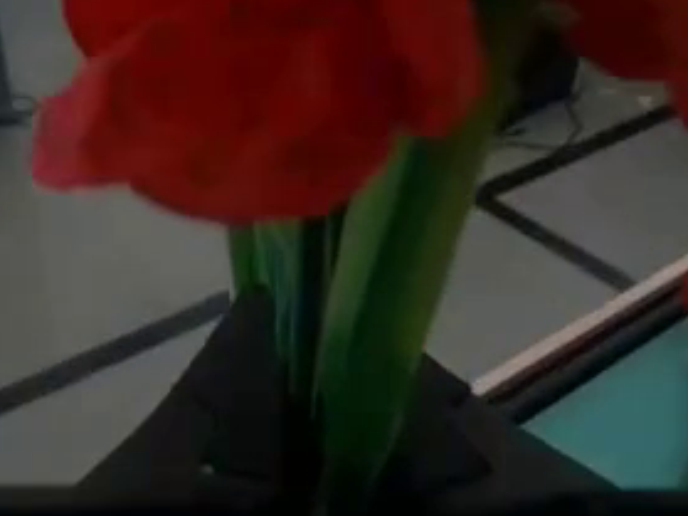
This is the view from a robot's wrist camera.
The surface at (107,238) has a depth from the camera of 2.1 meters.
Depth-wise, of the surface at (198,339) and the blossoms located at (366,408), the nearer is the blossoms located at (366,408).
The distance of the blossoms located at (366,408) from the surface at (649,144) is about 2.8 meters.
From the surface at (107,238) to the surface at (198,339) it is 0.5 meters.
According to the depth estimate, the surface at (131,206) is 2.2 meters from the camera.
